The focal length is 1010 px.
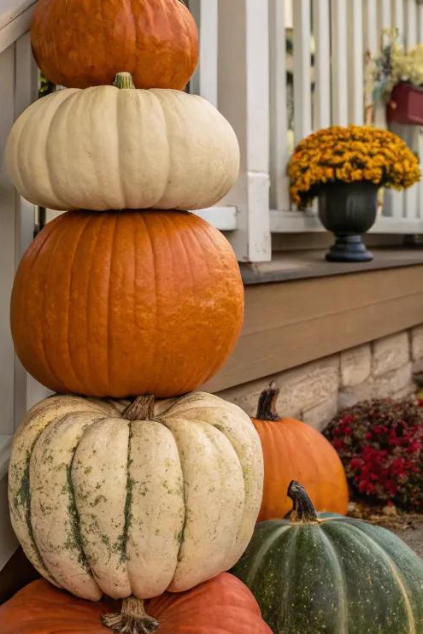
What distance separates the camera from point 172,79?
201cm

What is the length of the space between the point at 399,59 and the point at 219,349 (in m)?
2.79

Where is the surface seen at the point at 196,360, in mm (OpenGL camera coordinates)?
(-29, -82, -2000)

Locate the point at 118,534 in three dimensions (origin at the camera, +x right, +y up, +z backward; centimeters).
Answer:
(-15, -36, -177)

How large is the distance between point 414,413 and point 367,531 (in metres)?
1.34

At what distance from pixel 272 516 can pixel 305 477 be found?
132mm

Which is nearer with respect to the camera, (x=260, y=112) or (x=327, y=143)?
(x=260, y=112)

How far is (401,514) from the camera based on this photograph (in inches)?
126

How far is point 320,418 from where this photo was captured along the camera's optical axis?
11.5 ft

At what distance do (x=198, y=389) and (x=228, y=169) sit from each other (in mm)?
625

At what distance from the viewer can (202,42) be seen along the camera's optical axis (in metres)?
2.81

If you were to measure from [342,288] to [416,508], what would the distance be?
2.52ft

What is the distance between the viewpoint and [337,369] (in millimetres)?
3625

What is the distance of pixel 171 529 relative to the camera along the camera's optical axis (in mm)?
1772

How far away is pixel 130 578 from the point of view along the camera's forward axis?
70.7 inches

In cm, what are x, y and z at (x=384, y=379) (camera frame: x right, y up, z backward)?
(69, -25, -405)

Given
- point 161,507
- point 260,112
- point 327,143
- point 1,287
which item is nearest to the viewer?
point 161,507

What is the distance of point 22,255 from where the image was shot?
2096 millimetres

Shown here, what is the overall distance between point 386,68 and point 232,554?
10.1ft

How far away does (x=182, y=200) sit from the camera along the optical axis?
6.38ft

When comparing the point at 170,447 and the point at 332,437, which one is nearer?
the point at 170,447

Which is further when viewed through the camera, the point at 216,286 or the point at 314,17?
the point at 314,17

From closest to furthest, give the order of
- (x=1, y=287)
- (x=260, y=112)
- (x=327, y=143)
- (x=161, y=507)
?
1. (x=161, y=507)
2. (x=1, y=287)
3. (x=260, y=112)
4. (x=327, y=143)
